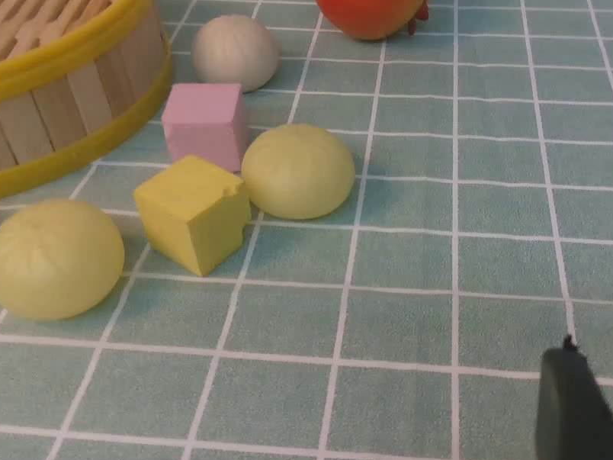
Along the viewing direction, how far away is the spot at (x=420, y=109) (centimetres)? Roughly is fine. 40 centimetres
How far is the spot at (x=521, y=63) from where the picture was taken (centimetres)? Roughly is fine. 44 centimetres
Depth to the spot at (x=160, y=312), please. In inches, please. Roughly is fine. 12 inches
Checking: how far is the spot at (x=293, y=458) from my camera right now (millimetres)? 249 millimetres
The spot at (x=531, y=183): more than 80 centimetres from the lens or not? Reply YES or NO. NO
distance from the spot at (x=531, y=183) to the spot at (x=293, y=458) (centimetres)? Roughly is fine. 19 centimetres
